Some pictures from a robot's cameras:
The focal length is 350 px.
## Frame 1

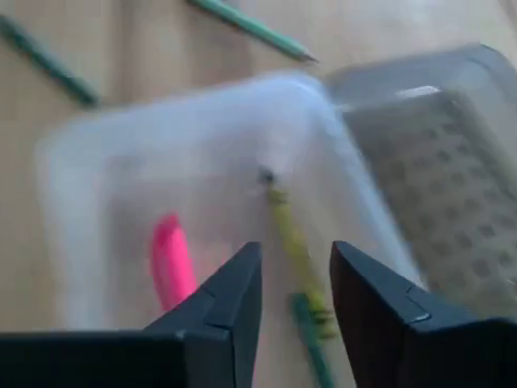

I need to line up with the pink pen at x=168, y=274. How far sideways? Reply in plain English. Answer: The left/right displacement of the pink pen at x=168, y=274 relative to the tool tip is 2.1in to the left.
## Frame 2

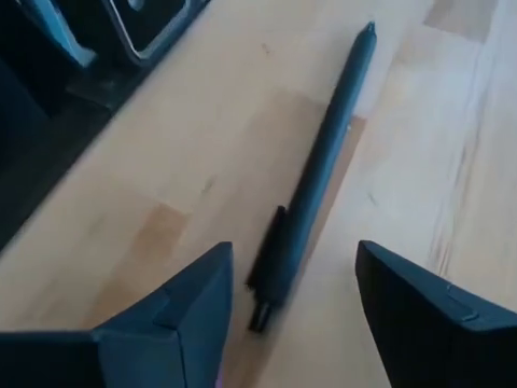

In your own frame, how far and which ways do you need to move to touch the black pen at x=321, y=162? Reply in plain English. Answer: Your fingertips get to the black pen at x=321, y=162 if you move the hand 0.4in to the right, 0.8in up and 1.3in forward.
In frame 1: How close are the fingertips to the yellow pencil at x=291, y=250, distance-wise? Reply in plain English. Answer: Straight-line range from the fingertips to the yellow pencil at x=291, y=250: 2.9in.
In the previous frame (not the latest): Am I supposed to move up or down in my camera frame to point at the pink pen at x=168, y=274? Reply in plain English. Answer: To be aimed dead at the pink pen at x=168, y=274, I should move in my camera view down.
